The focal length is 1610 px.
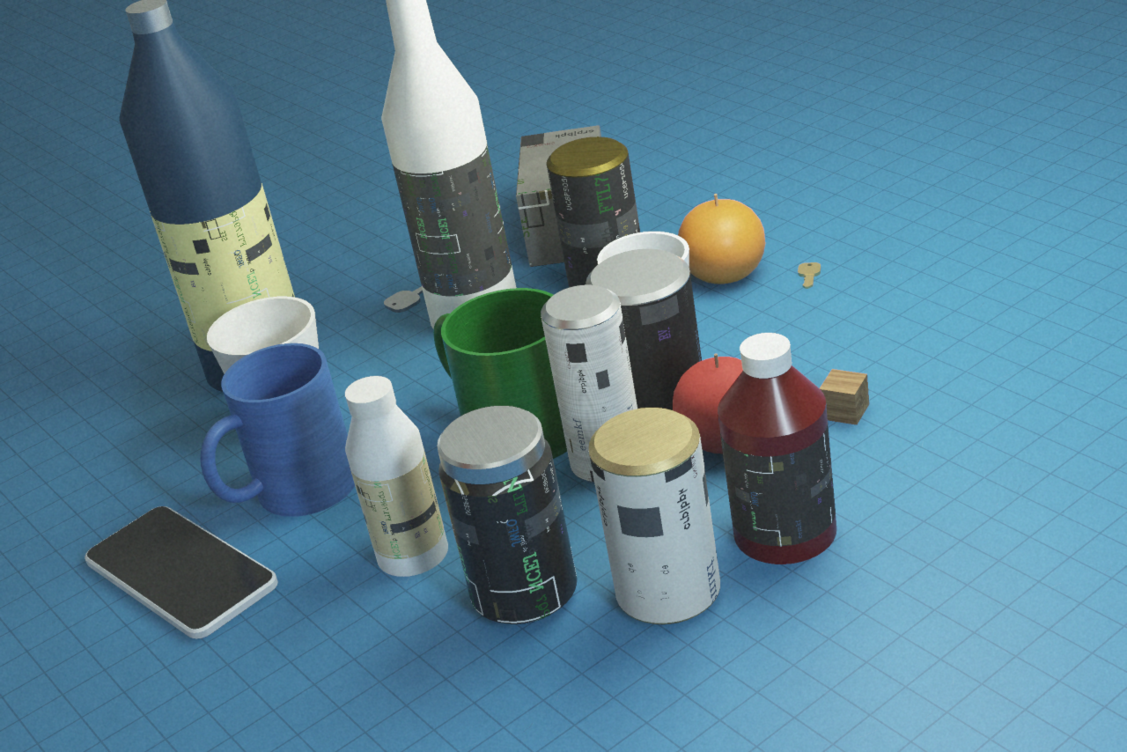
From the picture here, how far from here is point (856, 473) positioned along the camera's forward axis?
1.081 metres

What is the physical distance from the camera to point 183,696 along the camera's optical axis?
1002 millimetres

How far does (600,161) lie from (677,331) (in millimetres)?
202

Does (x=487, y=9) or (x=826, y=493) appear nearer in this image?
(x=826, y=493)

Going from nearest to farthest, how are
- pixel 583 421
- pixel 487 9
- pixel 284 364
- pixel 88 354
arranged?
pixel 583 421
pixel 284 364
pixel 88 354
pixel 487 9

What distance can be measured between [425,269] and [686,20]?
66.7cm

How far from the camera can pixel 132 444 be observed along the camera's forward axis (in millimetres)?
1257

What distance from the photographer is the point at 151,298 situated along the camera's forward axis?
1459 millimetres

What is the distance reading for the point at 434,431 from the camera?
120.5cm

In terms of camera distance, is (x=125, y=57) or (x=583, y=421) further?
(x=125, y=57)

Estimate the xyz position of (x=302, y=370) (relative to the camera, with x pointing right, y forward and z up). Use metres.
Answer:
(-0.188, 1.157, 0.004)

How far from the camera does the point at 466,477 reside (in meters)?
0.946

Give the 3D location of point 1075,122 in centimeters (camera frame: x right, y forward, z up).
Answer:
(46.4, 145.7, 22.9)

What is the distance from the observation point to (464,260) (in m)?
1.272

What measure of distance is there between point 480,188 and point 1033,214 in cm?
46.1

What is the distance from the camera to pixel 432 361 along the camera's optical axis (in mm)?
1289

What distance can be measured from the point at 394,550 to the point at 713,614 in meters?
0.217
